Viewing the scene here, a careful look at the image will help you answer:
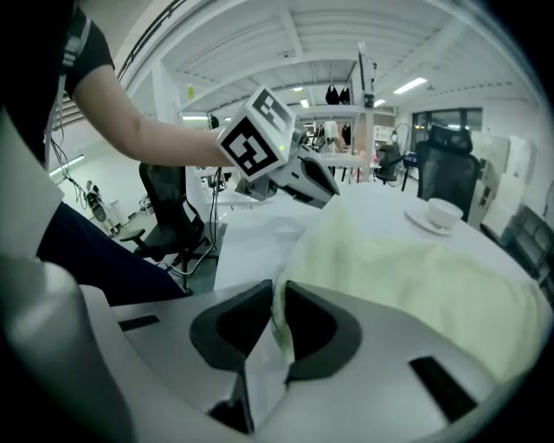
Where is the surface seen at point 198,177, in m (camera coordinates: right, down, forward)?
(-1.038, -0.536, 1.499)

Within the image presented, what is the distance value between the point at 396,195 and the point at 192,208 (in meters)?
1.267

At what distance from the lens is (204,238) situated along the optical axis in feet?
4.375

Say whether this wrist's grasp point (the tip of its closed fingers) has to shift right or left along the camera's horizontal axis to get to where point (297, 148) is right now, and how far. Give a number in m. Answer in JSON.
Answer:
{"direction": "right", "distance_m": 0.033}

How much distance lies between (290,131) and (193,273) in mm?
1341

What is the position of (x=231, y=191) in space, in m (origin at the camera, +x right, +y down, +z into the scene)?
(-0.699, -0.408, 1.855)

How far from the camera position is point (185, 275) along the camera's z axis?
979 mm

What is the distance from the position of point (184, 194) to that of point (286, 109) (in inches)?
40.53

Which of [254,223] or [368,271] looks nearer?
[368,271]

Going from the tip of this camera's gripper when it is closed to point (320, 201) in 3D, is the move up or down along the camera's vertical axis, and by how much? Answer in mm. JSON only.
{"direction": "up", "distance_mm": 79}

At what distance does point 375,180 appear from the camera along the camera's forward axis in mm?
2741

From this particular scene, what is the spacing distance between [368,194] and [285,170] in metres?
0.396

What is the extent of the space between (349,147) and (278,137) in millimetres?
1611

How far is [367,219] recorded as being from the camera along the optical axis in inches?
11.31

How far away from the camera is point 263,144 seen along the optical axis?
0.368 ft

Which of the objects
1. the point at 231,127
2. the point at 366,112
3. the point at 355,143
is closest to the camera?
the point at 231,127

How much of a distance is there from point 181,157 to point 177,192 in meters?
0.817

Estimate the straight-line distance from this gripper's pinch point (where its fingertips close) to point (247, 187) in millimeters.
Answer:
130

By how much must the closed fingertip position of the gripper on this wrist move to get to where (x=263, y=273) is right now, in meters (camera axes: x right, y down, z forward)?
(-0.018, 0.037, 0.097)

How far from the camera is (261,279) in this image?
19.6cm

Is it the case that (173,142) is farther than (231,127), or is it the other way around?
(173,142)

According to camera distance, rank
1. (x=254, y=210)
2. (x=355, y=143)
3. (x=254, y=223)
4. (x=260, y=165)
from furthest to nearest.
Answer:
(x=355, y=143) > (x=254, y=210) > (x=254, y=223) > (x=260, y=165)

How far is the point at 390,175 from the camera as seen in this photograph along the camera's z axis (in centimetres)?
213.0

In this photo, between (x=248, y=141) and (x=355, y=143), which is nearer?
(x=248, y=141)

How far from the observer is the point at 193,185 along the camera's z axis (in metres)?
1.438

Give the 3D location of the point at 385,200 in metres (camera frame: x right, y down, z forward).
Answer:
(0.348, -0.061, 0.352)

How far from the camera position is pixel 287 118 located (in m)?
0.132
